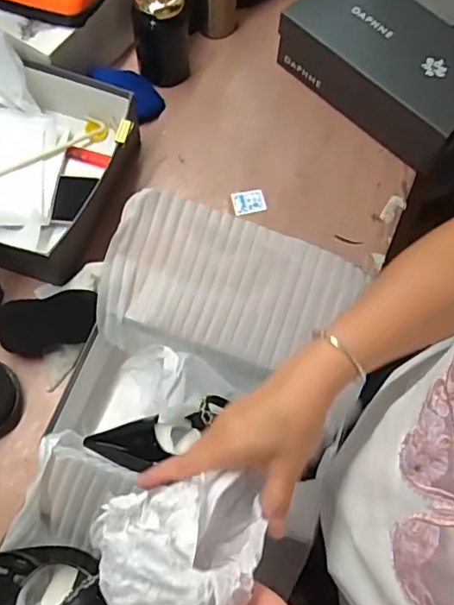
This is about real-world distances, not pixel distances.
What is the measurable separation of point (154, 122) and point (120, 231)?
0.276m

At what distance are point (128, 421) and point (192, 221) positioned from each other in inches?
9.32

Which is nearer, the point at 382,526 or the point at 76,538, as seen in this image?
the point at 382,526

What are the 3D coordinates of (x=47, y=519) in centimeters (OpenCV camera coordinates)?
(-18.8, 22.7, 59.4)

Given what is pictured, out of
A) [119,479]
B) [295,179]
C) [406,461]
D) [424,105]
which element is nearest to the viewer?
[406,461]

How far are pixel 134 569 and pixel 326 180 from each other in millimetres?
599

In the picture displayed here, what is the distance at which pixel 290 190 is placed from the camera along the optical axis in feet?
2.594

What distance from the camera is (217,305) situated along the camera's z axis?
62.1cm

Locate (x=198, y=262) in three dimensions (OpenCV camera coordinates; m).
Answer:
(-0.031, -0.045, 0.618)

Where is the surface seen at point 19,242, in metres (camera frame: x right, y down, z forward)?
(-0.276, -0.081, 0.742)

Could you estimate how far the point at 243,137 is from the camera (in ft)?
2.711

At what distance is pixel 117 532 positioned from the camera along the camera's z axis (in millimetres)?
365

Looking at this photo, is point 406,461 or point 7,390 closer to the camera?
point 406,461

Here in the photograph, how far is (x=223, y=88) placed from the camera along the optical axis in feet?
2.791

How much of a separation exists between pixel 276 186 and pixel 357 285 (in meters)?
0.238

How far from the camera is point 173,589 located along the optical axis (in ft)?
1.126

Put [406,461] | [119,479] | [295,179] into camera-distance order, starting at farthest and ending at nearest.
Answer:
[295,179] > [119,479] > [406,461]

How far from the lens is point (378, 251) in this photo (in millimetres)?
752

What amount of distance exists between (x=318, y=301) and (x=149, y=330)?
19.0 centimetres

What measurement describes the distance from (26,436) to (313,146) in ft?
1.823

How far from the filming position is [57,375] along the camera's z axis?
26.74 inches

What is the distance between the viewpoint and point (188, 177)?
78.0 cm

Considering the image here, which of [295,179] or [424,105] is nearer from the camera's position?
[424,105]
